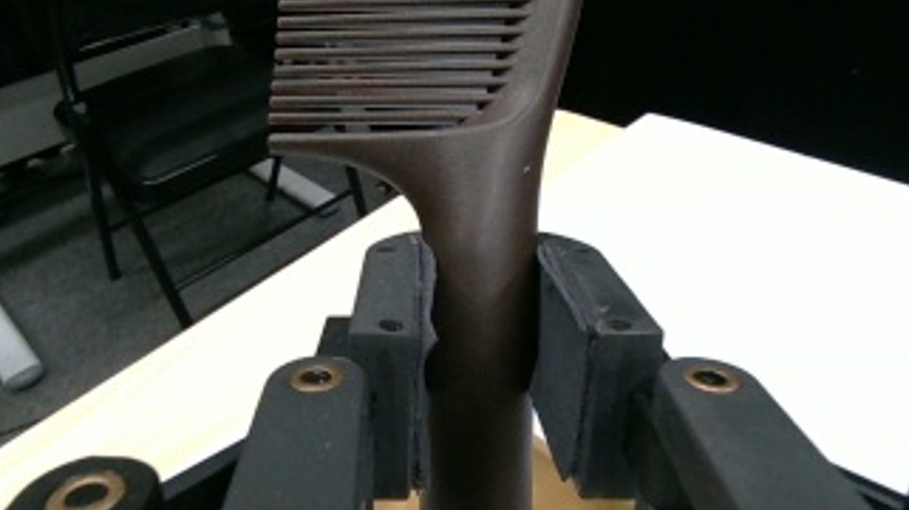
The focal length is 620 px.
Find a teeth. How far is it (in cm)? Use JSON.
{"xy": [400, 15], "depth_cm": 9.8}
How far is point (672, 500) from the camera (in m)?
0.07
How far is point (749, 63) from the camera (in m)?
1.04
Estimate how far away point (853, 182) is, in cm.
42.3
